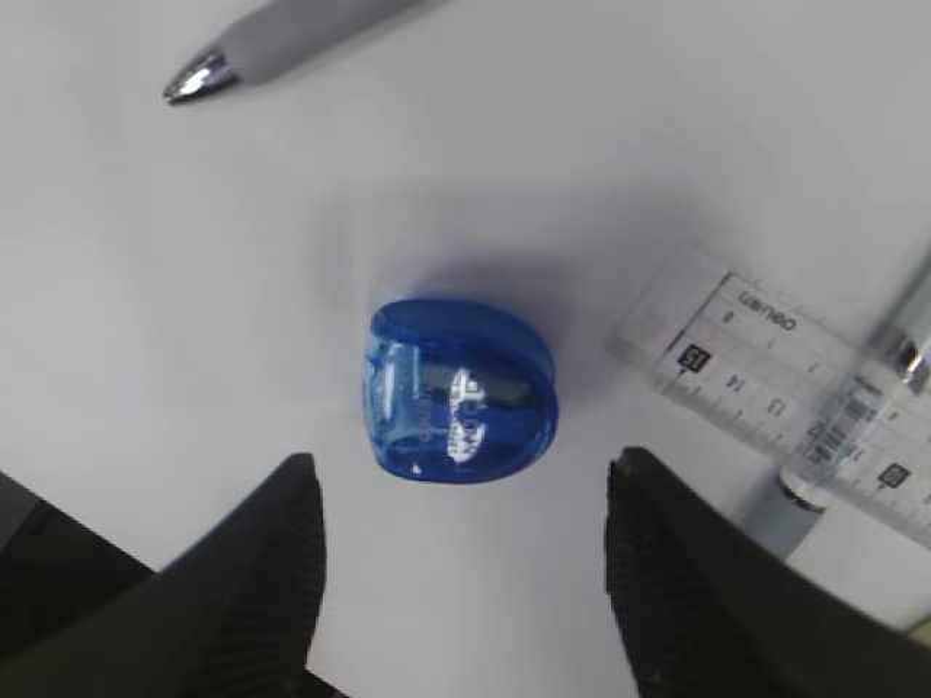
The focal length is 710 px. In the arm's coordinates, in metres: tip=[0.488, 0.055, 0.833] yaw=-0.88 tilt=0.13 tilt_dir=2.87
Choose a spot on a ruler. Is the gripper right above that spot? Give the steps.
Ruler: at (793, 393)
Spot straight below the gripper: (472, 397)
Error right in the image: about 0.062 m
Error up in the image: about 0.002 m
Image right, in the arm's axes = (cos(yaw), sin(yaw)) = (cos(-0.88), sin(-0.88)) = (0.637, -0.771)
Image up, in the arm's axes = (-sin(yaw), cos(yaw)) = (0.771, 0.637)
Move = error right * image right + error up * image up = 0.062 * (0.637, -0.771) + 0.002 * (0.771, 0.637) = (0.041, -0.047) m
New position = tip + move = (0.488, 0.055) + (0.041, -0.047) = (0.529, 0.008) m
Length of the move = sqrt(0.041^2 + (-0.047)^2) = 0.062 m
Lined up (within 0.02 m)? 0.062 >= 0.02, so no
